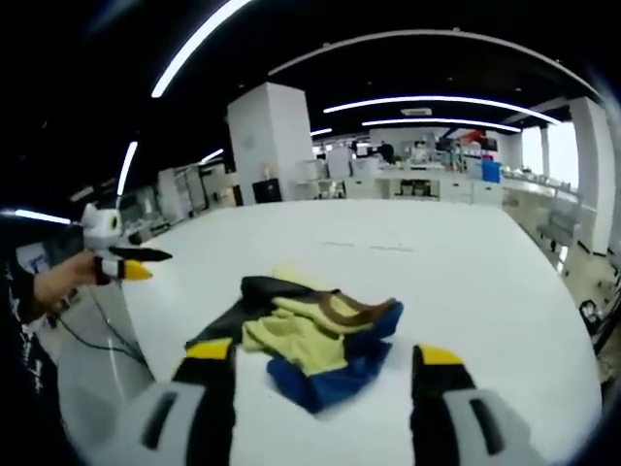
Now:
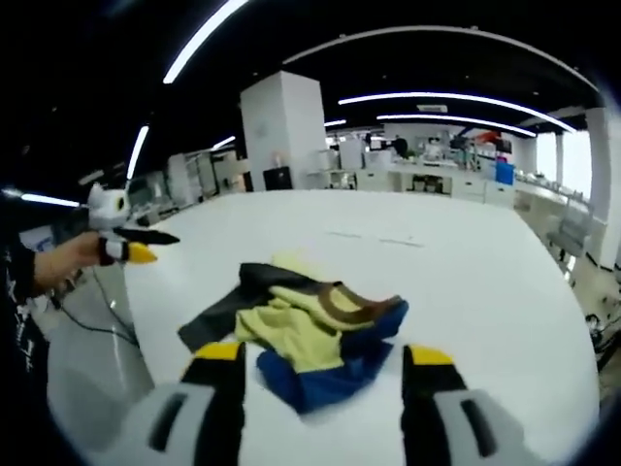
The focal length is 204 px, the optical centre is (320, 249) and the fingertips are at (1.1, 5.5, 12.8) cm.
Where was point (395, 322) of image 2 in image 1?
[392, 322]
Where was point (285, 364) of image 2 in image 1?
[295, 369]
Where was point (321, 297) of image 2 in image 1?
[322, 305]
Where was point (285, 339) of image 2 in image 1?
[292, 345]
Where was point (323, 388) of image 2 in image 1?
[331, 388]
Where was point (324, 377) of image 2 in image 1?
[331, 377]
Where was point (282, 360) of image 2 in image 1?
[292, 365]
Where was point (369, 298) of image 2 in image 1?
[366, 303]
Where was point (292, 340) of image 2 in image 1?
[299, 346]
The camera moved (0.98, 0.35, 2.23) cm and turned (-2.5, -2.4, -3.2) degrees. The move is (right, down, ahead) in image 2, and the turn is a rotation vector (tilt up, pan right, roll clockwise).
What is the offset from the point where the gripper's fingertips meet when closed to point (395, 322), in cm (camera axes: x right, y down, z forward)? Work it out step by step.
Match in image 1: (392, 322)
Lens distortion: small
With the camera's turn undone = (392, 322) rotated by (2.5, 2.4, 3.2) degrees = (397, 317)
Disparity in y = 317 - 322 = -5 px, too small to triangulate
Depth ≈ 21.4 cm
Right of the camera ≈ 8.6 cm
Down from the camera ≈ 8.3 cm
From the fingertips = (right, down, depth) - fingertips = (8.6, 8.3, 21.4) - (1.1, 5.5, 12.8) = (7.5, 2.8, 8.6) cm
Between the fingers? no
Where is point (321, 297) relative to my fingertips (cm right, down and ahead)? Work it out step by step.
Match in image 1: (322, 305)
Lens distortion: small
With the camera's turn undone = (322, 305) rotated by (2.5, 2.4, 3.2) degrees = (328, 296)
Disparity in x = 328 - 321 = 7 px, too small to triangulate
Depth ≈ 29.8 cm
Right of the camera = (x - centre x) * depth / focal length = (321 - 320) * 29.8 / 204 = 0.1 cm
Down from the camera = (y - centre y) * depth / focal length = (297 - 249) * 29.8 / 204 = 7.0 cm
From the fingertips = (right, down, depth) - fingertips = (0.1, 7.0, 29.8) - (1.1, 5.5, 12.8) = (-1.0, 1.5, 17.0) cm
Between the fingers? no
